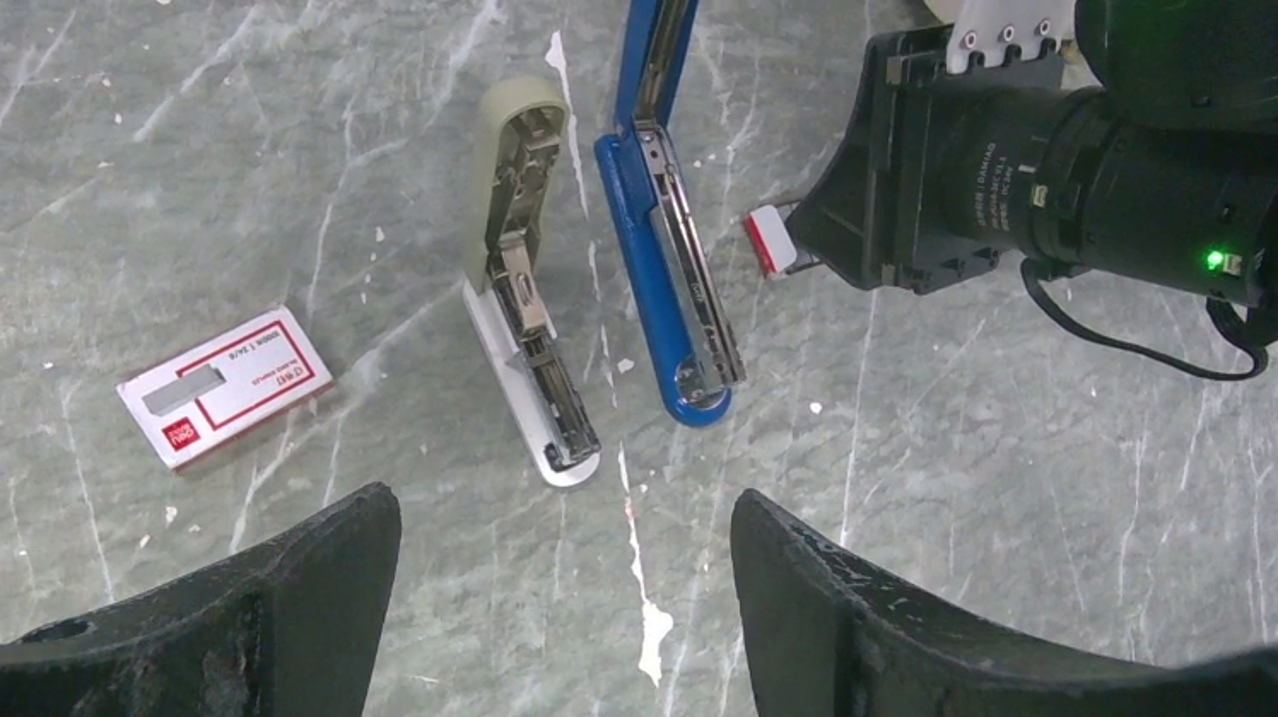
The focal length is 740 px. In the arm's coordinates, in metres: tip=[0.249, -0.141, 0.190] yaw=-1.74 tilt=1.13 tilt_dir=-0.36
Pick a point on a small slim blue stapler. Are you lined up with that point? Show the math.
Small slim blue stapler: at (697, 366)
Spot straight below the gripper: (422, 534)
Gap right in the image ≈ 0.121 m
Gap up in the image ≈ 0.082 m
Image right, in the arm's axes = (cos(yaw), sin(yaw)) = (cos(-1.74), sin(-1.74)) = (-0.168, -0.986)
Image up, in the arm's axes = (-sin(yaw), cos(yaw)) = (0.986, -0.168)
Move = gap right * image right + gap up * image up = 0.121 * (-0.168, -0.986) + 0.082 * (0.986, -0.168) = (0.061, -0.133) m
Goal = tip + move = (0.249, -0.141) + (0.061, -0.133) = (0.310, -0.274) m
Distance to move = sqrt(0.061^2 + (-0.133)^2) = 0.146 m
Lined up (within 0.02 m)? 0.146 >= 0.02, so no
